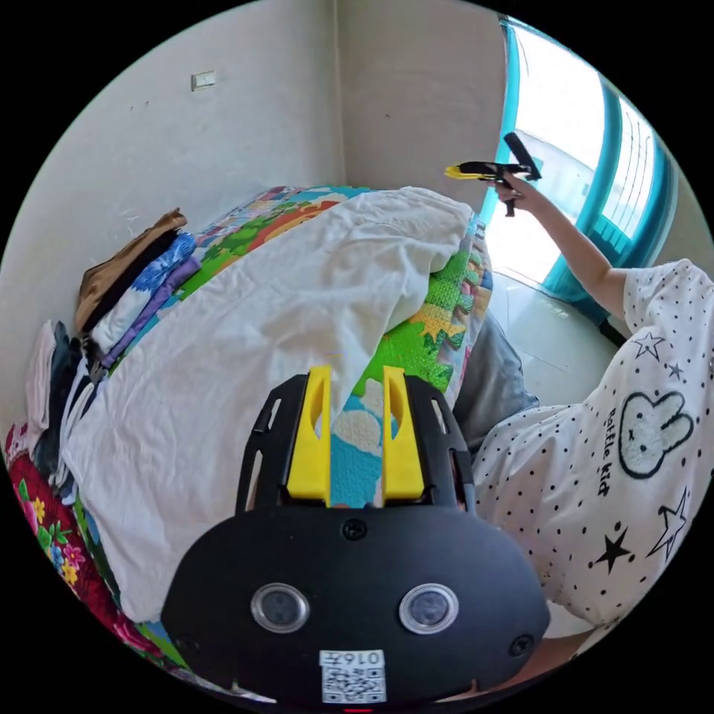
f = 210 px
> Okay, how far behind the point at (303, 340) does the point at (225, 259) sit in inches?
Around 11.0 inches deeper.
> Which is at a greater distance from the camera, the point at (368, 431) or the point at (288, 220)?
The point at (288, 220) is further.
> How far away from the viewer does the point at (265, 352) sit in inches?
Looks like 15.0 inches.
> Checking: how far is the point at (368, 431) from the point at (225, 259) in inches?
Just about 31.9 inches.
> Which one is deeper in the image, the point at (532, 261) or the point at (180, 331)?
My answer is the point at (532, 261).
